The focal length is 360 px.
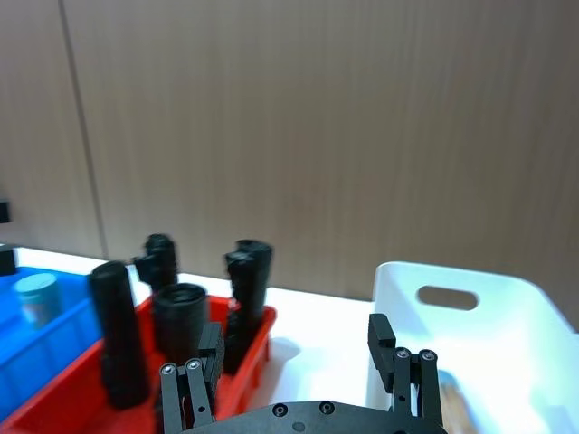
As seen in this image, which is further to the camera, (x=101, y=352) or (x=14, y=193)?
(x=14, y=193)

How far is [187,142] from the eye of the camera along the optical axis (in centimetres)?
60.1

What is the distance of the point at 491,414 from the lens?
1.294 ft

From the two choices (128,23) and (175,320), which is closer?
(175,320)

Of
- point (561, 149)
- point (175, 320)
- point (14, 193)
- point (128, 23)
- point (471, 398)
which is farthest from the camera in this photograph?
point (14, 193)

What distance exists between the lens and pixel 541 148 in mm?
465

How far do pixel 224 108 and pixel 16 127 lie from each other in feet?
1.430

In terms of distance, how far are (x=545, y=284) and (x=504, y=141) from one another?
8.87 inches

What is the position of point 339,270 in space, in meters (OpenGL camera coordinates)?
(0.087, -0.091, -0.604)

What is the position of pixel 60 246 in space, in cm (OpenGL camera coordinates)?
(-48.4, -6.2, -75.1)

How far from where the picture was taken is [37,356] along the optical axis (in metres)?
0.400

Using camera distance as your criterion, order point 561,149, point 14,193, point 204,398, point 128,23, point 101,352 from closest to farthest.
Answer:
point 204,398 → point 101,352 → point 561,149 → point 128,23 → point 14,193

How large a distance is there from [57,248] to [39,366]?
420mm

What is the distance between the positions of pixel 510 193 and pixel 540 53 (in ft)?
0.582

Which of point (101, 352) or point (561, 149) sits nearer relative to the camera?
point (101, 352)

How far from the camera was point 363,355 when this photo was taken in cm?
48.3

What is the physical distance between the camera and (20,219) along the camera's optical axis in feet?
2.474

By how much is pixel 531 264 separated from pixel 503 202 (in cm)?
10.6

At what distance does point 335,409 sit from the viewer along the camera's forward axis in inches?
4.10

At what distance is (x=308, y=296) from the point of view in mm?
624

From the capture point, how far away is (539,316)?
0.422m

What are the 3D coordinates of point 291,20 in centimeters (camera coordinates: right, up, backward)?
(0.5, 27.7, -49.7)

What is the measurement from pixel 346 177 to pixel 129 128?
38.5cm
